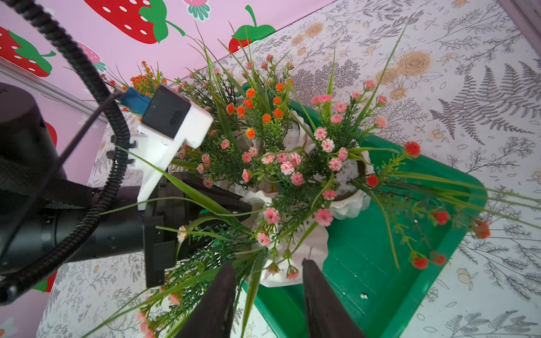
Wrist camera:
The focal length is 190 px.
Tell me how to nudge the arm so it's aiming right at the leaf-print table cover located at 461,81. Roughly is fine. Right 27 centimeters and up 7 centimeters.
Along the approach direction, how far is the leaf-print table cover located at 461,81 past the fingertips? Roughly is fine. 23 centimeters.
